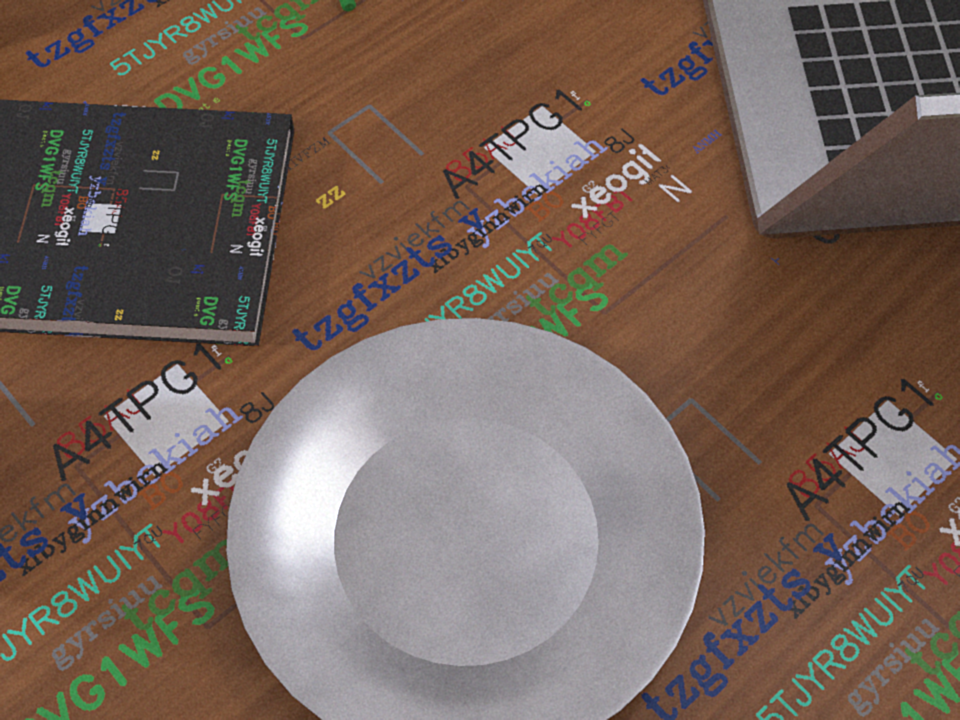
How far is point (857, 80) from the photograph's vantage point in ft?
2.244

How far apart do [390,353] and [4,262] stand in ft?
0.617

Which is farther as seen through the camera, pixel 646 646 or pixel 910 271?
pixel 910 271

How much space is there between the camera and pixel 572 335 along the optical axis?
625mm

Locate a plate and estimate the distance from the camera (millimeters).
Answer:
(465,530), 573 millimeters

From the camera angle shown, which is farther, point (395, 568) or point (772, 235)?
point (772, 235)

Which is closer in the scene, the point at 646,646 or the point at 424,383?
the point at 646,646

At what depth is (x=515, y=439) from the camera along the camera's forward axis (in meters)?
0.594

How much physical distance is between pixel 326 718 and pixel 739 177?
332 mm

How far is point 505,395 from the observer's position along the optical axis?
1.967ft

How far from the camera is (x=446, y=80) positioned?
0.701 metres

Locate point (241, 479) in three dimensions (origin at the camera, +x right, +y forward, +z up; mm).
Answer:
(-100, 567, -50)

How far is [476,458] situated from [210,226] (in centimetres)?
17.1

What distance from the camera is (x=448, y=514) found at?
57.6 centimetres

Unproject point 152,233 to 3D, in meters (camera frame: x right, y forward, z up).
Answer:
(-0.154, 0.636, 0.060)

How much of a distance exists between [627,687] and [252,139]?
1.054ft

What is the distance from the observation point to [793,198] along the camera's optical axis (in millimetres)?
582

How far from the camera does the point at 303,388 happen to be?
0.589m
